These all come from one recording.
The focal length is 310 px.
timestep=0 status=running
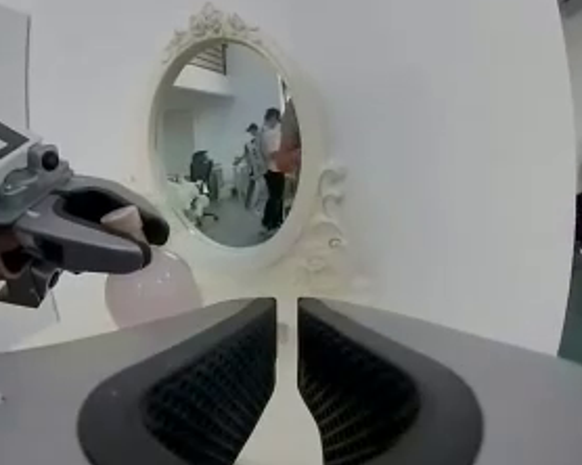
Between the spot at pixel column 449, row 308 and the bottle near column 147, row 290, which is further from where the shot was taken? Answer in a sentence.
Between the bottle near column 147, row 290 and the spot at pixel column 449, row 308, the more distant from the lens is the spot at pixel column 449, row 308.
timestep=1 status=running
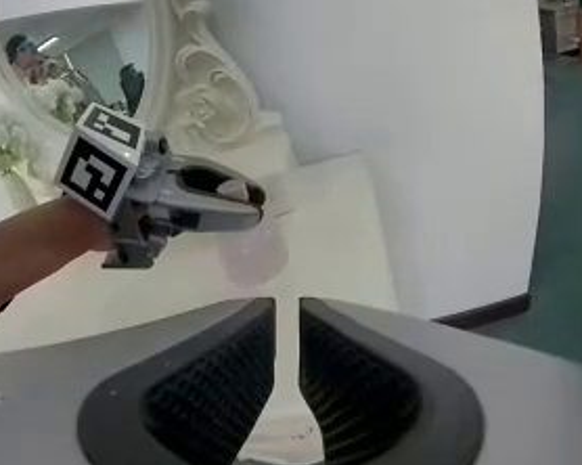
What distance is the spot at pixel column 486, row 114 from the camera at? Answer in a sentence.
The depth of the spot at pixel column 486, row 114 is 557 millimetres.
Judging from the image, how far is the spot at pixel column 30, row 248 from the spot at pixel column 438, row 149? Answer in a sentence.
The direct distance between the spot at pixel column 30, row 248 and the spot at pixel column 438, row 149 works out to 696 millimetres.
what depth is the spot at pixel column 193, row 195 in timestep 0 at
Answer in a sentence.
The spot at pixel column 193, row 195 in timestep 0 has a depth from the camera of 915 millimetres.
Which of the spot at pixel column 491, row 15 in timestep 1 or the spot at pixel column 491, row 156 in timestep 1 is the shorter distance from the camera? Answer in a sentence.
Checking the spot at pixel column 491, row 15 in timestep 1 against the spot at pixel column 491, row 156 in timestep 1, the one with less depth is the spot at pixel column 491, row 15 in timestep 1.
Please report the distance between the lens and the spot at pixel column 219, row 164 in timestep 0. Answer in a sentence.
The photo places the spot at pixel column 219, row 164 in timestep 0 at a depth of 855 millimetres.
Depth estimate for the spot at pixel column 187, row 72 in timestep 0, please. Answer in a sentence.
The camera sees the spot at pixel column 187, row 72 in timestep 0 at a depth of 775 millimetres.
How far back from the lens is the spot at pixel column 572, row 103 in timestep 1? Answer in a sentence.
The estimated depth of the spot at pixel column 572, row 103 in timestep 1 from the camera is 1830 millimetres.
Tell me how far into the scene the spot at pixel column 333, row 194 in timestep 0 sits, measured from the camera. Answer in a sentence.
From where the picture was taken, the spot at pixel column 333, row 194 in timestep 0 is about 760 millimetres away.
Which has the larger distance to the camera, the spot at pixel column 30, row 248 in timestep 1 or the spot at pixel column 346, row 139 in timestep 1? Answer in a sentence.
Comparing the spot at pixel column 30, row 248 in timestep 1 with the spot at pixel column 346, row 139 in timestep 1, the object at greater depth is the spot at pixel column 346, row 139 in timestep 1.
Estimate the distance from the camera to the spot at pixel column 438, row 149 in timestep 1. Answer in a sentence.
From the lens, the spot at pixel column 438, row 149 in timestep 1 is about 619 millimetres away.
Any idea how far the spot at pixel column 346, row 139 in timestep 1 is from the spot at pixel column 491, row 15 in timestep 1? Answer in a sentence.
The straight-line distance between the spot at pixel column 346, row 139 in timestep 1 and the spot at pixel column 491, row 15 in timestep 1 is 373 millimetres.
